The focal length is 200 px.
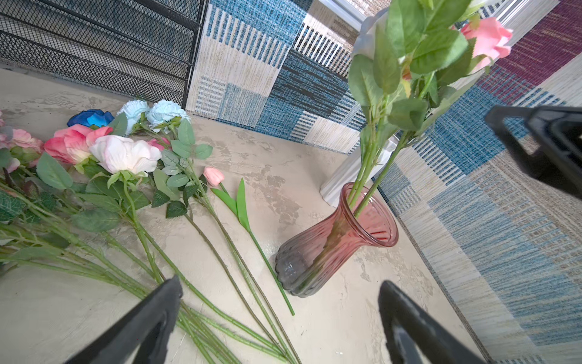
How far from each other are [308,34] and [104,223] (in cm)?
57.1

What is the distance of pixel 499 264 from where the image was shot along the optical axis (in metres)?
0.57

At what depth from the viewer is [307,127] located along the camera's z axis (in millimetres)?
748

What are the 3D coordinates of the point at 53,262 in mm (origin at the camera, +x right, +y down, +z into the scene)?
(-294, 104, 262)

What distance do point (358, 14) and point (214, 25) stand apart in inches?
13.11

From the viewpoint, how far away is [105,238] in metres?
0.29

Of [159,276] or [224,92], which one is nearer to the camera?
[159,276]

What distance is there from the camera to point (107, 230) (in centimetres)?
29.4

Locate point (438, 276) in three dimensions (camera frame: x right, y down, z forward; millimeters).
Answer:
(529, 314, 686)

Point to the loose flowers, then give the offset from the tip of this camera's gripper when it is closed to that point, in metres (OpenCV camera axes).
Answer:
(126,155), offset (-0.236, -0.081, 0.216)

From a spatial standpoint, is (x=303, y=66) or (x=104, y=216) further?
(x=303, y=66)

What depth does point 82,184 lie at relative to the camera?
1.011 ft

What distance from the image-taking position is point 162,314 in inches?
3.29

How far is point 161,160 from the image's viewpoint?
393mm

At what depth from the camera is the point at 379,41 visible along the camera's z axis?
0.21 meters

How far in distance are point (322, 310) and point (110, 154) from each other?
1.449ft

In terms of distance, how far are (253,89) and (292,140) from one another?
0.807ft
